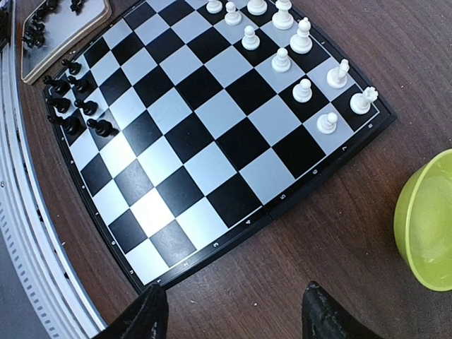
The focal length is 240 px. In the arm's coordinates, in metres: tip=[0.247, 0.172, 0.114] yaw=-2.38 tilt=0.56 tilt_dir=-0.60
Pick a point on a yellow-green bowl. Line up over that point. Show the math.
Yellow-green bowl: at (422, 215)
Going straight down, the gripper lands at: (248, 248)
Error right in the image ≈ 0.165 m
Error up in the image ≈ 0.018 m
Image right, in the arm's axes = (cos(yaw), sin(yaw)) = (cos(-2.38), sin(-2.38)) = (-0.724, -0.690)
Image up, in the arm's axes = (-sin(yaw), cos(yaw)) = (0.690, -0.724)
Move = error right * image right + error up * image up = 0.165 * (-0.724, -0.690) + 0.018 * (0.690, -0.724) = (-0.107, -0.127) m
Goal = tip + move = (0.247, 0.172) + (-0.107, -0.127) = (0.140, 0.045) m
Distance to move = sqrt((-0.107)^2 + (-0.127)^2) = 0.166 m
Lined up before moving (within 0.02 m)? 0.166 >= 0.02, so no
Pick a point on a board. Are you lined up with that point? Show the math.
Board: at (214, 151)
Going straight down, the gripper lands at: (248, 248)
Error right in the image ≈ -0.025 m
Error up in the image ≈ 0.080 m
Image right, in the arm's axes = (cos(yaw), sin(yaw)) = (cos(-2.38), sin(-2.38)) = (-0.724, -0.690)
Image up, in the arm's axes = (-sin(yaw), cos(yaw)) = (0.690, -0.724)
Move = error right * image right + error up * image up = -0.025 * (-0.724, -0.690) + 0.080 * (0.690, -0.724) = (0.073, -0.041) m
Goal = tip + move = (0.247, 0.172) + (0.073, -0.041) = (0.320, 0.131) m
Distance to move = sqrt(0.073^2 + (-0.041)^2) = 0.084 m
Lined up (within 0.02 m)? 0.084 >= 0.02, so no
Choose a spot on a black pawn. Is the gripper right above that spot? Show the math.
Black pawn: at (104, 127)
Going straight down, the gripper lands at: (248, 248)
Error right in the image ≈ -0.130 m
Error up in the image ≈ 0.107 m
Image right, in the arm's axes = (cos(yaw), sin(yaw)) = (cos(-2.38), sin(-2.38)) = (-0.724, -0.690)
Image up, in the arm's axes = (-sin(yaw), cos(yaw)) = (0.690, -0.724)
Move = error right * image right + error up * image up = -0.130 * (-0.724, -0.690) + 0.107 * (0.690, -0.724) = (0.168, 0.012) m
Goal = tip + move = (0.247, 0.172) + (0.168, 0.012) = (0.415, 0.184) m
Distance to move = sqrt(0.168^2 + 0.012^2) = 0.168 m
Lined up (within 0.02 m)? 0.168 >= 0.02, so no
